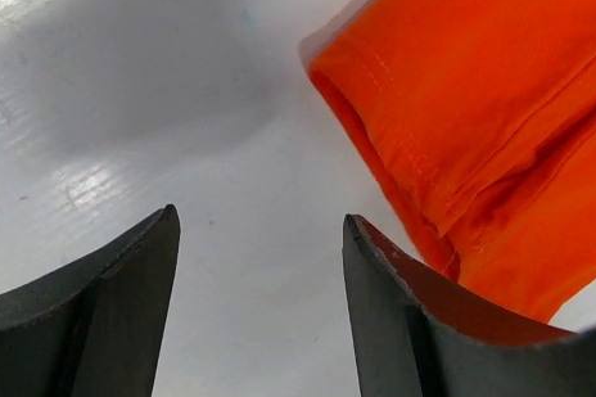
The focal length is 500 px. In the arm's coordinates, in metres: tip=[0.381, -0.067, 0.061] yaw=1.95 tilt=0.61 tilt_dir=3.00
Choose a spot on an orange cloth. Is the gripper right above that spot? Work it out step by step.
Orange cloth: at (508, 89)
Where the gripper would land: (222, 165)
Error right in the image: about 0.124 m
Error up in the image: about 0.025 m
Image right, in the arm's axes = (cos(yaw), sin(yaw)) = (cos(1.95), sin(1.95)) = (-0.370, 0.929)
Image up, in the arm's axes = (-sin(yaw), cos(yaw)) = (-0.929, -0.370)
Move = error right * image right + error up * image up = 0.124 * (-0.370, 0.929) + 0.025 * (-0.929, -0.370) = (-0.069, 0.106) m
New position = tip + move = (0.381, -0.067) + (-0.069, 0.106) = (0.312, 0.039) m
Length of the move = sqrt((-0.069)^2 + 0.106^2) = 0.126 m
Lined up (within 0.02 m)? 0.126 >= 0.02, so no
